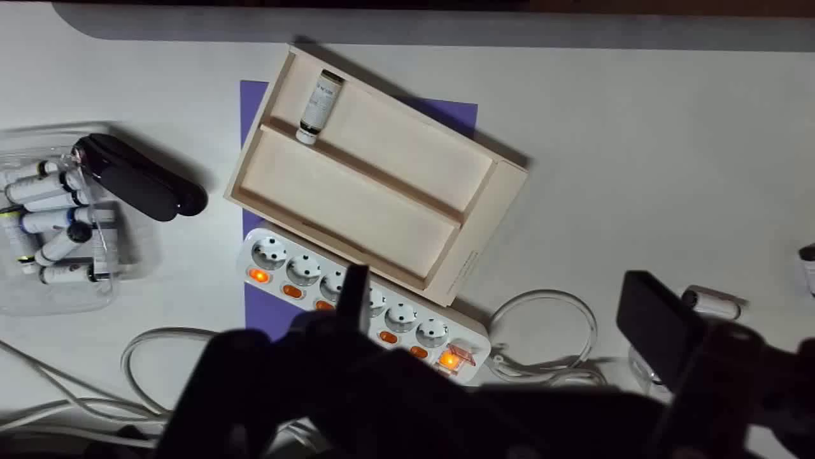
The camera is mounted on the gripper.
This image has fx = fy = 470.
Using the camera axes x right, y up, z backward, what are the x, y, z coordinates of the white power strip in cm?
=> -14.0, -3.9, -53.4
